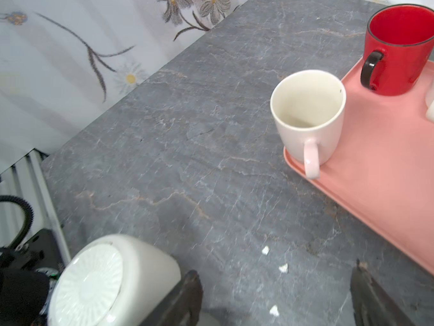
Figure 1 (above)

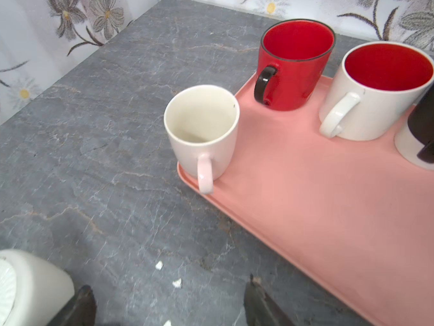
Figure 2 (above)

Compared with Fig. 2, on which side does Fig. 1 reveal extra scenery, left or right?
left
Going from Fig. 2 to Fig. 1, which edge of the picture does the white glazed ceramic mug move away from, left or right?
left
